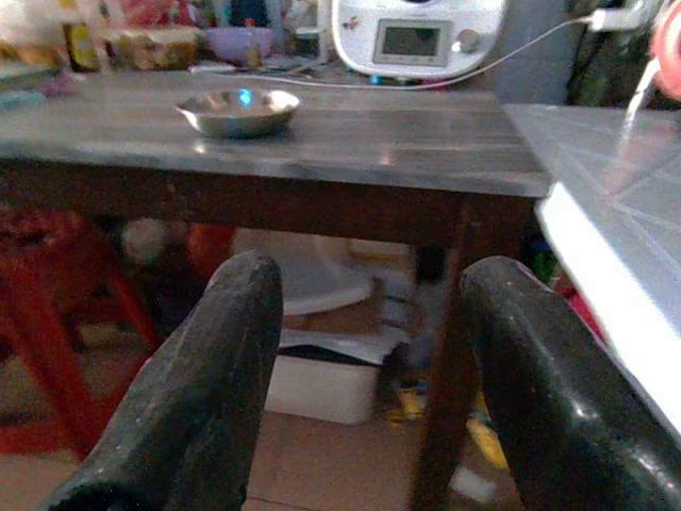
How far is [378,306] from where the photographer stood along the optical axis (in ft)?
2.847

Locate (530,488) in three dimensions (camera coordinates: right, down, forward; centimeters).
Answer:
(3.1, 3.9, 6.9)

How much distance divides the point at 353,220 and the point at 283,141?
10.9cm

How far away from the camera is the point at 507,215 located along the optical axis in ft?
1.283

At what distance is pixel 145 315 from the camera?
0.917 m

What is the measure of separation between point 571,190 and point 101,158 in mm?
432

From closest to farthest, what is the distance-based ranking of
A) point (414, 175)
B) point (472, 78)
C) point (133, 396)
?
point (133, 396)
point (414, 175)
point (472, 78)

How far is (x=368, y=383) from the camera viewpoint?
836mm

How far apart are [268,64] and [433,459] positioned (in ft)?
2.360

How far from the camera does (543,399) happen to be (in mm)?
63

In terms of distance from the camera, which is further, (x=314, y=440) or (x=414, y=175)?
(x=314, y=440)

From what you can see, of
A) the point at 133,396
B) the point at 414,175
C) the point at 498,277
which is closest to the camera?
the point at 133,396

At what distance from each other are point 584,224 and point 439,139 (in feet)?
0.626

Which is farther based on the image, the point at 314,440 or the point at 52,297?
the point at 314,440

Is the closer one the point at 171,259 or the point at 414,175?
the point at 414,175

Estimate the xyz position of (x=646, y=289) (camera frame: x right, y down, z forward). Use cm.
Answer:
(16.9, 2.2, 23.7)

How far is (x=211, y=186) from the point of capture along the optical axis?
0.431 m

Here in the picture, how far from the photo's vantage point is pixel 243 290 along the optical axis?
0.263 ft

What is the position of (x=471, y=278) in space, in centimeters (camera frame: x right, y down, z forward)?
(2.9, 0.7, 9.5)

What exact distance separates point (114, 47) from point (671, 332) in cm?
86.8

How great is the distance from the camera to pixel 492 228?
40.2cm

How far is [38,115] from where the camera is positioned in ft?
1.659

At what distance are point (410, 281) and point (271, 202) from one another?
21.78 inches
